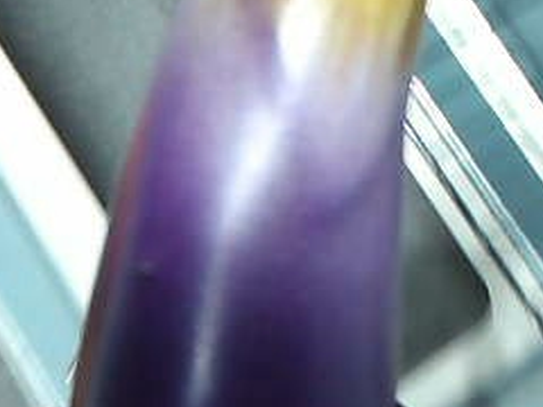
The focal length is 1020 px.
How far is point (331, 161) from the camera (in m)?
0.093
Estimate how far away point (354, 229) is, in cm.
9.5
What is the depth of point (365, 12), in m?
0.094
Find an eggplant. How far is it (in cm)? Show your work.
Location: (240, 333)
Endpoints: (113, 218), (397, 233)
Span in pixels = √((397 − 113)² + (233 − 218)²) = 284 px
Real span ≈ 2.8 cm
Depth = focal length × real span ÷ span in pixels = 1020 × 2.8 ÷ 284 = 10.1 cm
